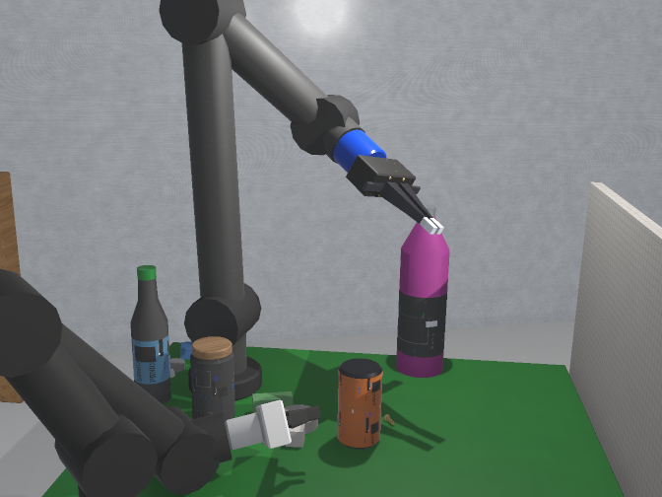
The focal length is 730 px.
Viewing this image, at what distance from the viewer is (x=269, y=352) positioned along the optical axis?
1.438m

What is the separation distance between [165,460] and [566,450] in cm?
59.2

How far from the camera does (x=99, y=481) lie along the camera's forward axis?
0.800 m

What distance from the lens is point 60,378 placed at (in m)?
0.763

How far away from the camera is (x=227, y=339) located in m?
1.168

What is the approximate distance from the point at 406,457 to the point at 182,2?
0.747 metres

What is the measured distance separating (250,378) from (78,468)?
0.474 metres

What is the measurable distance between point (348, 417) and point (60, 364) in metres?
0.462

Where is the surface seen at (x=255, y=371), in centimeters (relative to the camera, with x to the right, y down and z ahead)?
(-13.1, 21.3, 127.4)

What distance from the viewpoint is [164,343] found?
3.960ft

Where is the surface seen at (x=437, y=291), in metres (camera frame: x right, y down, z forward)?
(0.190, 0.076, 1.296)

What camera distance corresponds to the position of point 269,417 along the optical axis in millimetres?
971

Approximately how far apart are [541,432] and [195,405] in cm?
54.8

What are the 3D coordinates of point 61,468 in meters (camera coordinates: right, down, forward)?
(-0.954, 0.780, 2.608)

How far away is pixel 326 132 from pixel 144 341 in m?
0.457

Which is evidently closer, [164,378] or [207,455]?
[207,455]

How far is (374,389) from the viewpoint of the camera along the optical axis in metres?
1.073

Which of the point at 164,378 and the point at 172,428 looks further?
the point at 164,378

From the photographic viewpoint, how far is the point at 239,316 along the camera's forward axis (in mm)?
1210

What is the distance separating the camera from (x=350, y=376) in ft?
3.496
